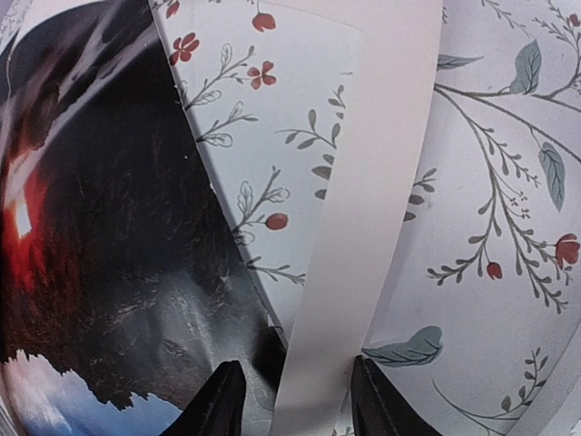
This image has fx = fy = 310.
(1) I'd like the distance from the camera to pixel (x=76, y=213). (in cm)
Solution: 13.3 cm
(2) Let me know whether pixel (x=46, y=380) is farther from the camera than 9 cm. True or false?
Solution: true
(3) Roughly how much farther back than pixel (x=436, y=161) is pixel (x=26, y=140)? (in cm)
Solution: 6.5 cm
(4) Estimate depth: pixel (x=519, y=322). (in cm)
Solution: 8.0 cm
(5) Please compute the straight-line distance between pixel (x=159, y=395) and pixel (x=519, y=322). (in cm)
Solution: 14.8 cm
